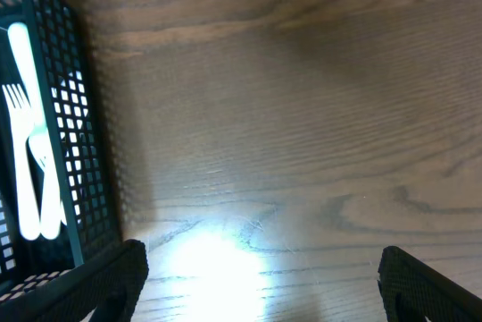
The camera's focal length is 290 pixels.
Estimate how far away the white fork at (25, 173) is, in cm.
29.4
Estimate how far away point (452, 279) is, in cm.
30.5
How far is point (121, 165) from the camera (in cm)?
30.5
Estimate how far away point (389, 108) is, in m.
0.295
